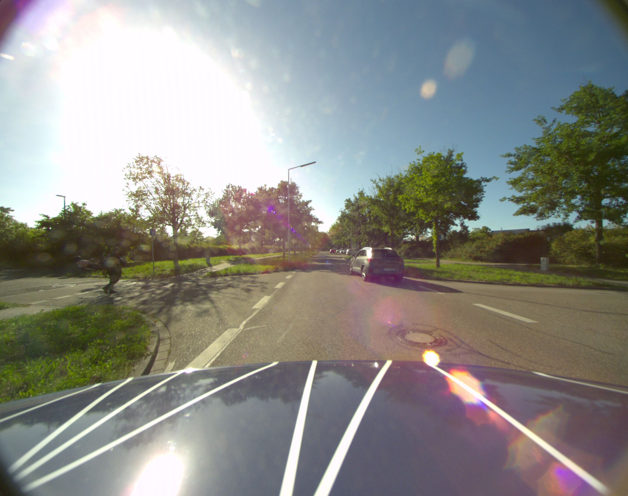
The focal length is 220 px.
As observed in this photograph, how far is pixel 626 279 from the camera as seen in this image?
1095 centimetres

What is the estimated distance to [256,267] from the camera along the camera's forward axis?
17.6 metres

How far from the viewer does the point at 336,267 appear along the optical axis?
1816cm

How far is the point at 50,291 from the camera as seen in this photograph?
9883 millimetres

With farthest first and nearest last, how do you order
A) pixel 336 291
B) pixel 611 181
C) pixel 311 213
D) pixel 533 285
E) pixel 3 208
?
1. pixel 311 213
2. pixel 3 208
3. pixel 611 181
4. pixel 533 285
5. pixel 336 291

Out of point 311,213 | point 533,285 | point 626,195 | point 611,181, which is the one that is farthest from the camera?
point 311,213

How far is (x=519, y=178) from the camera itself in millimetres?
16341

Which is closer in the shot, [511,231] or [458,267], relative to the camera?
[458,267]

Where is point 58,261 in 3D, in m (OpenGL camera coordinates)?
(-25.45, -1.13, -21.89)

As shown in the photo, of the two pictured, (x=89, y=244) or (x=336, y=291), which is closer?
(x=336, y=291)

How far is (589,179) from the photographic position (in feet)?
38.0

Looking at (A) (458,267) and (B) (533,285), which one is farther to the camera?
(A) (458,267)

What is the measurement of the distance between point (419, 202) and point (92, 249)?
2924cm

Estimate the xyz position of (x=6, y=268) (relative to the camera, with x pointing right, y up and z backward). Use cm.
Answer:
(-2855, -167, -2037)

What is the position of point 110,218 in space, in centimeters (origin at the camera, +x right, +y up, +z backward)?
(-2124, 336, -2283)

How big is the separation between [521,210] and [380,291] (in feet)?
40.8

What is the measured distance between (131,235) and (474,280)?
29135 mm

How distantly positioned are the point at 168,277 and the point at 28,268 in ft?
61.2

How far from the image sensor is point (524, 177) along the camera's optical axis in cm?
1620

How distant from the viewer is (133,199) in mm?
16691

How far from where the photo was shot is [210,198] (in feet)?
70.0

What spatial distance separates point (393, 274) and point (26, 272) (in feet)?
91.2

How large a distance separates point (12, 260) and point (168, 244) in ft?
48.4
